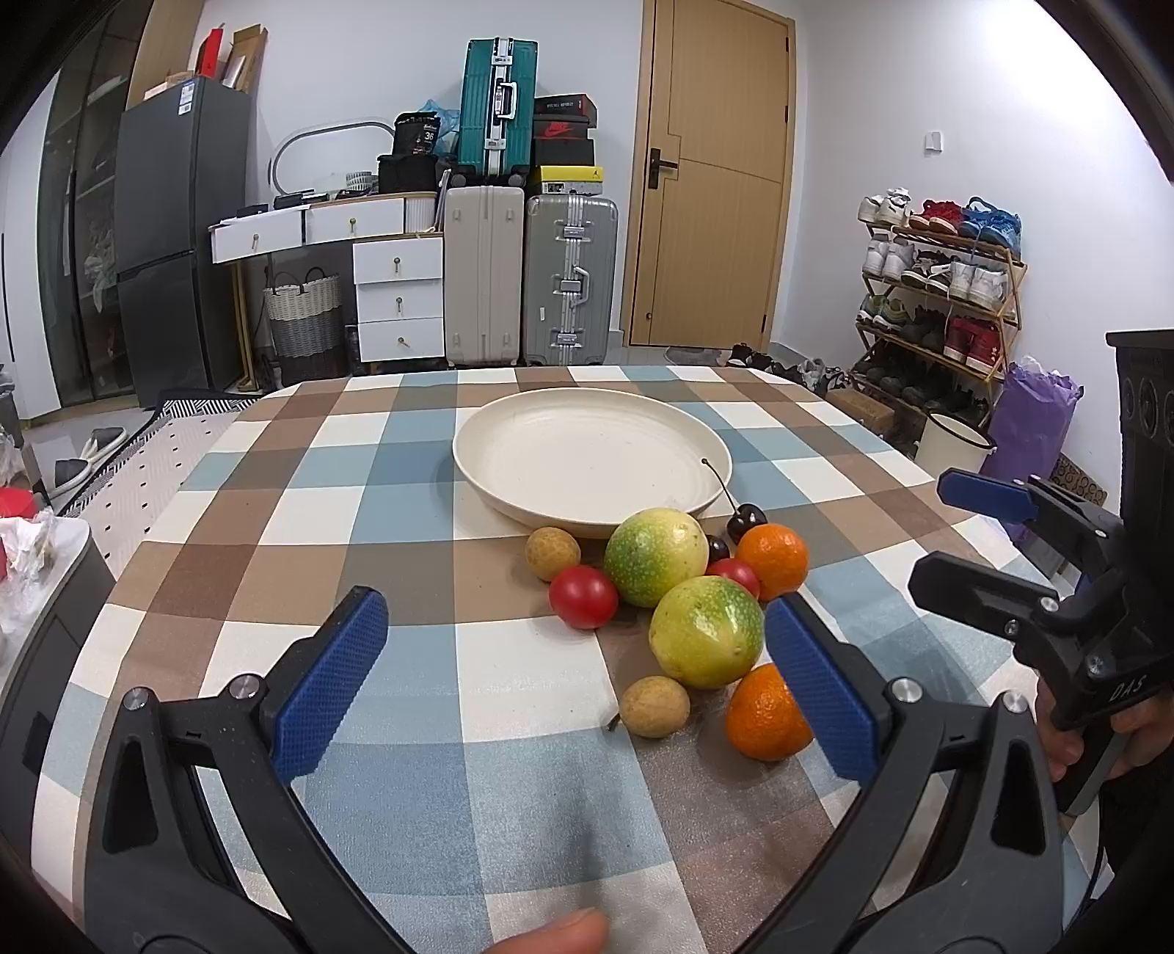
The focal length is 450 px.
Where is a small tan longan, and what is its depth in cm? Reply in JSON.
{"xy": [655, 707], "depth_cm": 17.0}
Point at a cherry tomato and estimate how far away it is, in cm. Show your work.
Location: (584, 596)
Endpoints: (559, 573), (608, 622)
Apparent size = sqrt((608 - 559)**2 + (622 - 573)**2) = 69 px
Physical size ~ 3.7 cm
Distance from the camera = focal length * physical size / apparent size = 450 * 3.7 / 69 = 24.1 cm
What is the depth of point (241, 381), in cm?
172.7
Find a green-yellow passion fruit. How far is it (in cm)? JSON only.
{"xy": [706, 632], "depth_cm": 18.1}
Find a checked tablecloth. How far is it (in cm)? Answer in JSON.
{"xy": [412, 470], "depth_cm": 36.7}
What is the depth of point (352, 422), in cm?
44.3
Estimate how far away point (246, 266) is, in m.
1.55
